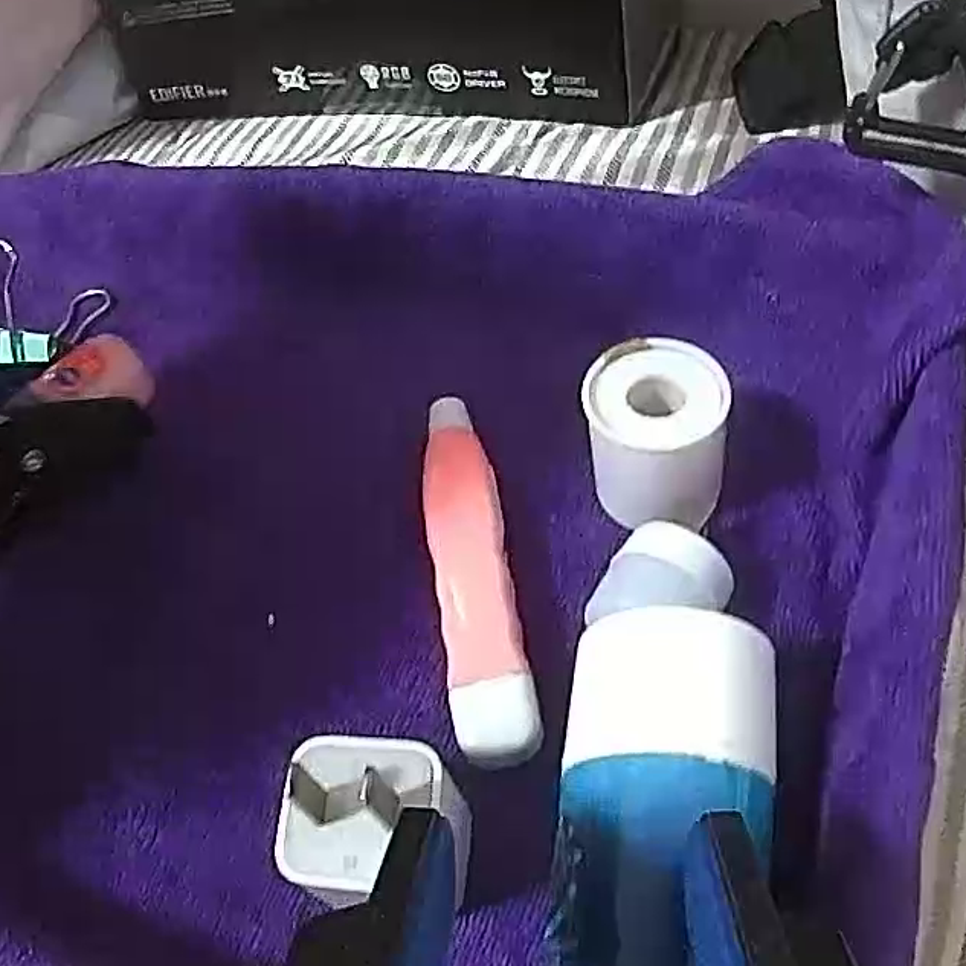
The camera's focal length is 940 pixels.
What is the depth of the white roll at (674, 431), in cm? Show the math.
Real span ≈ 2.7 cm
Edges: (590, 433), (727, 430)
Span in pixels = √((727 − 590)² + (433 − 430)²) = 137 px
Distance = focal length × real span / span in pixels = 940 × 2.7 / 137 = 18.5 cm
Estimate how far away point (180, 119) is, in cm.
33.0
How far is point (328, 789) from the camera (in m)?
0.15
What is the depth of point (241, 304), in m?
0.25
